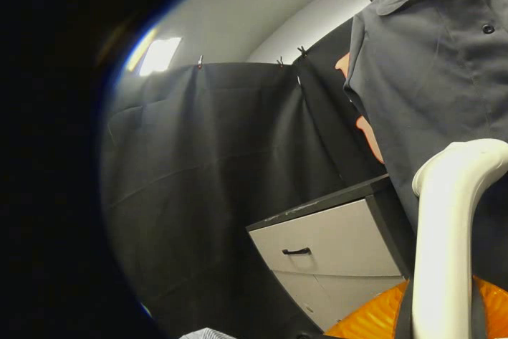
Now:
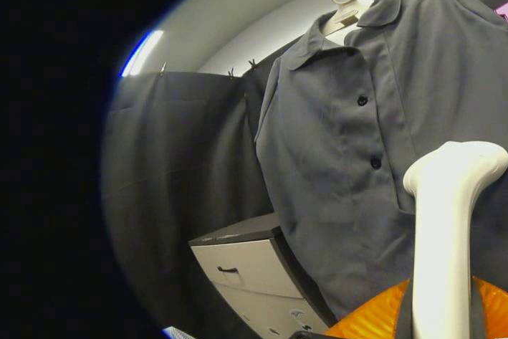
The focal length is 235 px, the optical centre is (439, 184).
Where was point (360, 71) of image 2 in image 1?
[476, 6]
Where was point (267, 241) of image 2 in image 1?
[362, 202]
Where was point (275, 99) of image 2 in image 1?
[366, 45]
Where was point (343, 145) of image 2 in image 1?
[473, 71]
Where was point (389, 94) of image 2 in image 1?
out of view
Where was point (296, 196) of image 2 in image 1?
[410, 135]
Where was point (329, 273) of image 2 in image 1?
hidden
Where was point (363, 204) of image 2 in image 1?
[507, 133]
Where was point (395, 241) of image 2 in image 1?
out of view
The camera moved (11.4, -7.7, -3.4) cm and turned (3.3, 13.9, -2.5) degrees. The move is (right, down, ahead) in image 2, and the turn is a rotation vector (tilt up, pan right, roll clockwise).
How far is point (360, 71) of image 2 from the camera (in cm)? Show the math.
Same point in image 1: (476, 6)
Lens distortion: too large to triangulate
Depth by eye ≈ 27.6 cm
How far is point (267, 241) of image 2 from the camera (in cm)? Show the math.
Same point in image 1: (362, 202)
Lens distortion: too large to triangulate
Depth by eye ≈ 32.8 cm
